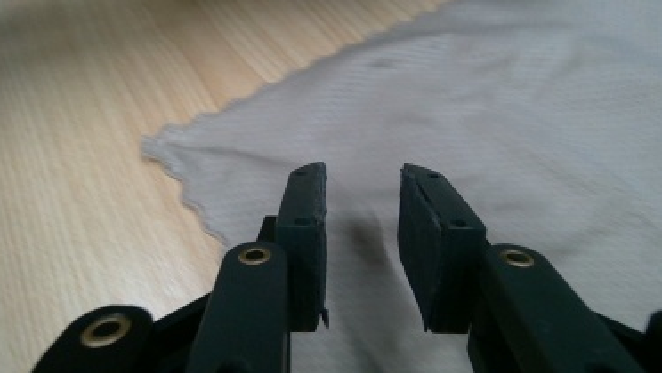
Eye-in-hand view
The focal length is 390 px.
How far is the spot at pixel 319,363 from me, looking through this camera? Answer in inches. Leave out the unit. -> 4.2
I need to know which is nearer the camera, the spot at pixel 169,226 or the spot at pixel 531,96. -> spot at pixel 169,226
how far apart the spot at pixel 319,363 and the spot at pixel 413,206
Answer in inches. Leave out the unit. -> 2.1
